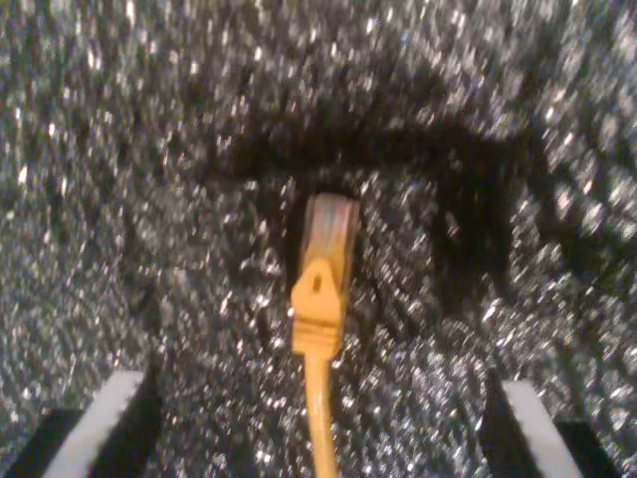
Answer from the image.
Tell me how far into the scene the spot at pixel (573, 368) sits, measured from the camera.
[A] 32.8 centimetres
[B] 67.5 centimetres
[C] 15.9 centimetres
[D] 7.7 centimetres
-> C
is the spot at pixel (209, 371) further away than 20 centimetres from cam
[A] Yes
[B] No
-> B
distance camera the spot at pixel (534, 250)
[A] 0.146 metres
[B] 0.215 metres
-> A
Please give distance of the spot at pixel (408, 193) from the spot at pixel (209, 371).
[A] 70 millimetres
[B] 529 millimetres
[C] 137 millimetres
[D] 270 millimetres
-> A
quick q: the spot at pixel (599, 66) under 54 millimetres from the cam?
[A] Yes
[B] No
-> B
